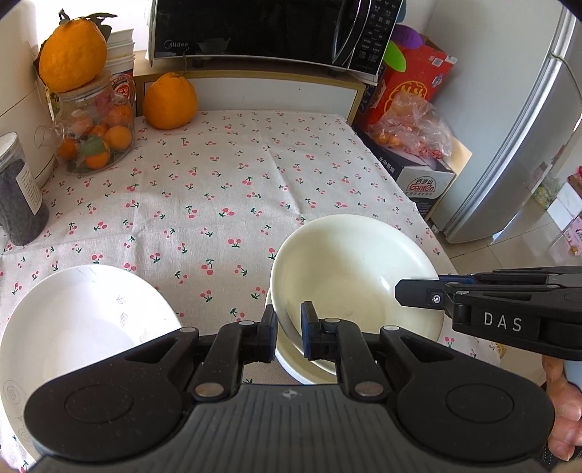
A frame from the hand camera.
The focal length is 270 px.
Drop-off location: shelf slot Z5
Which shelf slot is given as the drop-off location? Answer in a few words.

Shelf slot Z5

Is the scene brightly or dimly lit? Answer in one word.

Brightly

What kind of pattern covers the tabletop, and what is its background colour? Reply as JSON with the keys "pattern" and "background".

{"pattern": "small scattered floral print", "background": "white"}

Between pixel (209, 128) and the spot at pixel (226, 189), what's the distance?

The distance of pixel (209, 128) from the spot at pixel (226, 189) is about 5.7 inches.

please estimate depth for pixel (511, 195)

Pixel (511, 195) sits 24.8 inches from the camera.

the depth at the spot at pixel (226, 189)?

The spot at pixel (226, 189) has a depth from the camera of 11.5 inches.

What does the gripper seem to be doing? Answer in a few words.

Handling a white bowl

